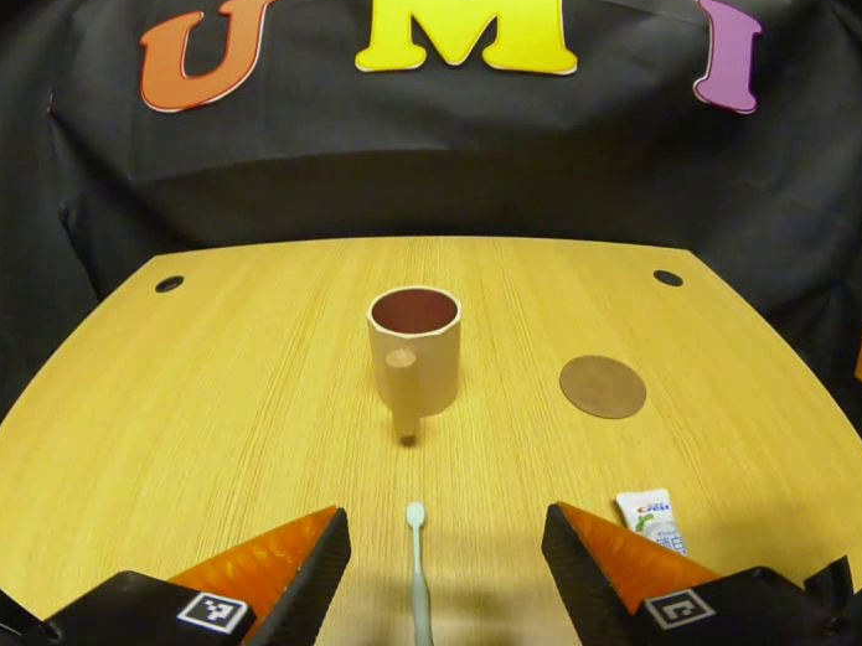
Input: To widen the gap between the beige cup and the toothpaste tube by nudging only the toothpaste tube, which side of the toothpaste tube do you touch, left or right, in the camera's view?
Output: Left.
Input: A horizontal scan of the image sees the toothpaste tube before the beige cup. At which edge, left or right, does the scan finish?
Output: Left.
